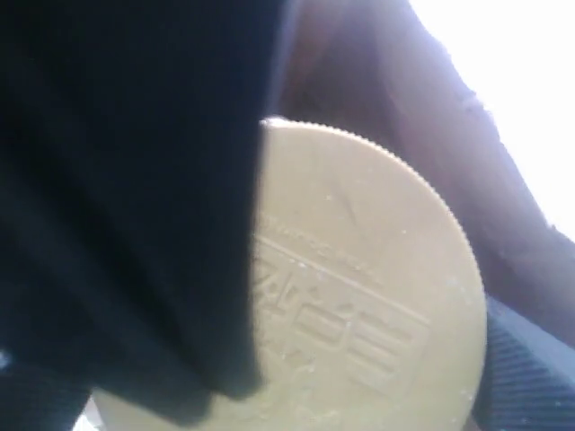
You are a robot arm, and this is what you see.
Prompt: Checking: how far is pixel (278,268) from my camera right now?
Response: 0.078 meters

